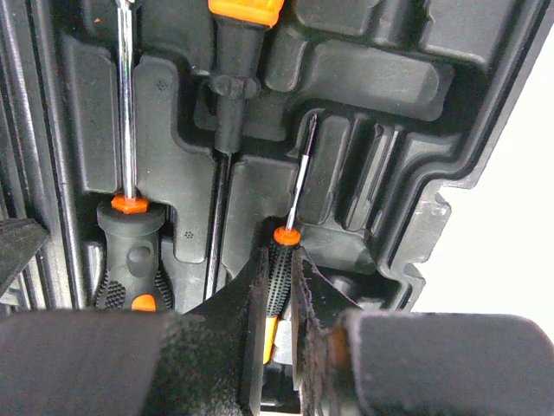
From where this photo was taken, how far away is pixel (229, 27) (centimeters)? A rough figure will do. Just the number. 8
What is the depth value of pixel (162, 306) (centimeters)? A rough figure will do. Just the number. 13
how far away is pixel (305, 56) from pixel (162, 306)
I need it in centimeters. A rough figure will do. Just the number. 10
